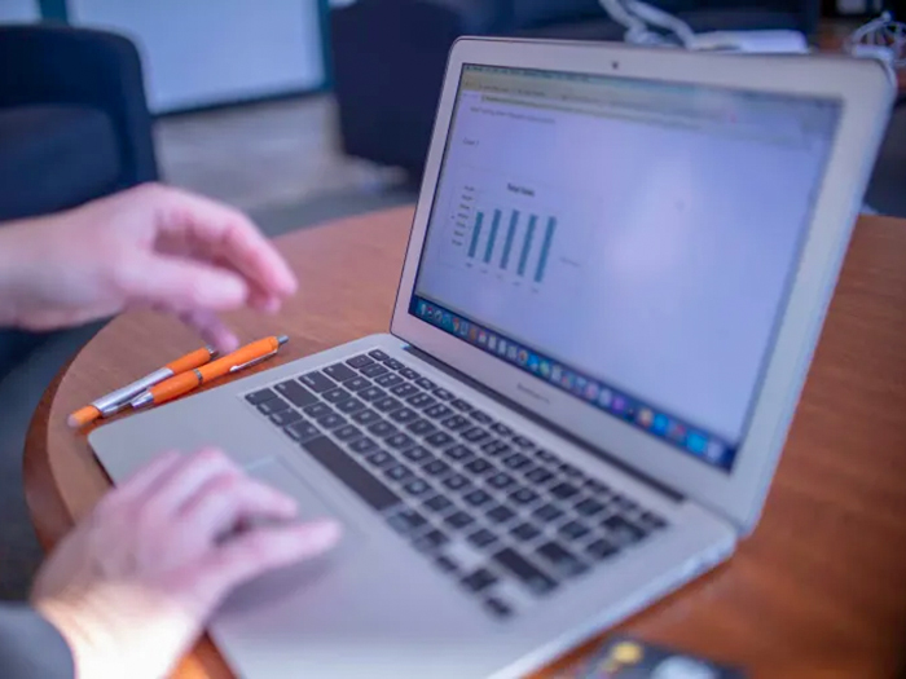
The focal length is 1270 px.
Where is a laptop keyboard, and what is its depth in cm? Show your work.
Location: (454, 481)
Opposite edges: (276, 384), (606, 559)
Size in pixels = √((606 − 276)² + (559 − 384)²) = 374 px
Actual size ≈ 20.9 cm
Depth = focal length × actual size / size in pixels = 1270 × 20.9 / 374 = 71.0 cm
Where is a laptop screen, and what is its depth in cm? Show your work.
Location: (627, 239)
Opposite edges: (440, 177), (786, 294)
Size in pixels = √((786 − 440)² + (294 − 177)²) = 365 px
Actual size ≈ 21.4 cm
Depth = focal length × actual size / size in pixels = 1270 × 21.4 / 365 = 74.5 cm
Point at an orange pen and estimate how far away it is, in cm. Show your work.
Location: (210, 371)
Opposite edges: (132, 405), (289, 338)
Size in pixels = √((289 − 132)² + (405 − 338)²) = 171 px
Actual size ≈ 11.9 cm
Depth = focal length × actual size / size in pixels = 1270 × 11.9 / 171 = 88.4 cm
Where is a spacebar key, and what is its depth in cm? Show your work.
Location: (351, 474)
Opposite edges: (311, 440), (391, 506)
Size in pixels = √((391 − 311)² + (506 − 440)²) = 104 px
Actual size ≈ 6.0 cm
Depth = focal length × actual size / size in pixels = 1270 × 6.0 / 104 = 73.3 cm
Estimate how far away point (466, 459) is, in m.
0.733
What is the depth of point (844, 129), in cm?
65.0
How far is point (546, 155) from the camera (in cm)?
80.2
